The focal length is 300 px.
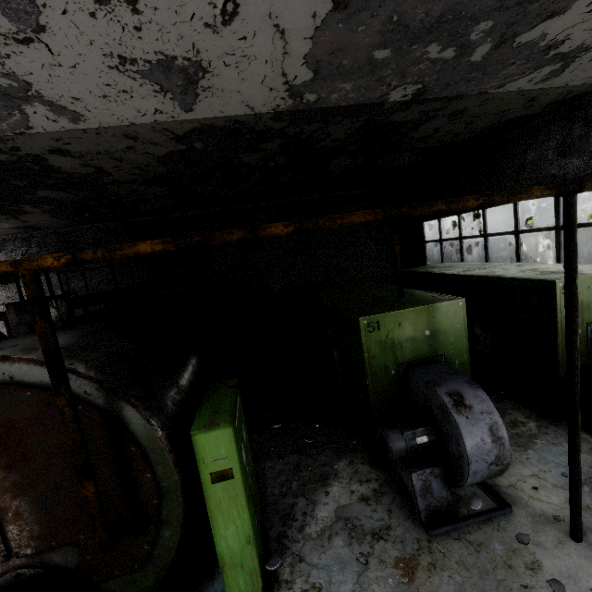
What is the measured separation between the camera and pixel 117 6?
2.92 m

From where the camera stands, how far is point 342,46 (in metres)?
4.02

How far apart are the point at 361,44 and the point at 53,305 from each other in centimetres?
551

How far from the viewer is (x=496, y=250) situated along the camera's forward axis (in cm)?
1661

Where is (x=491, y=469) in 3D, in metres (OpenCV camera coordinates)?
(2.70, 2.39, 4.08)

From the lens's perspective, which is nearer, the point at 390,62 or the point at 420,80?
the point at 390,62

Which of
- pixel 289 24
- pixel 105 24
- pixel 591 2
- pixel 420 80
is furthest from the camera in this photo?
pixel 420 80

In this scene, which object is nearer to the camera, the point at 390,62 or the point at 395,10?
the point at 395,10

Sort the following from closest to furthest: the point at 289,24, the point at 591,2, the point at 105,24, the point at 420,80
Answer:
1. the point at 105,24
2. the point at 289,24
3. the point at 591,2
4. the point at 420,80

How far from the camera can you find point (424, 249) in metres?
14.8

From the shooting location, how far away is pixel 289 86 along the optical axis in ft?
15.7

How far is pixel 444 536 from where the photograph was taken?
421 cm

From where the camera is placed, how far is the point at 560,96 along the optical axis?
22.7 feet

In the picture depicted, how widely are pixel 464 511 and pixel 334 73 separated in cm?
705

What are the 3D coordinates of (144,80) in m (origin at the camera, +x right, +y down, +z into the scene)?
(-2.09, -2.98, 4.08)

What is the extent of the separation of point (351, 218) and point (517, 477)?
17.7 feet

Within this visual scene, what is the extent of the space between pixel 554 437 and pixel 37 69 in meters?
10.1

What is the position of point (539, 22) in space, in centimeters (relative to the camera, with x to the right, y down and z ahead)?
(342, -384, 416)

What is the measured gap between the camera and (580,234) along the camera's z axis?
64.2 ft

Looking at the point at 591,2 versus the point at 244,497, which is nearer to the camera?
the point at 244,497

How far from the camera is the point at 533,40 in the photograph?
4547mm

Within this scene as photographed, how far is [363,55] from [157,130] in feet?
12.6

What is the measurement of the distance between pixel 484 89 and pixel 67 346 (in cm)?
839
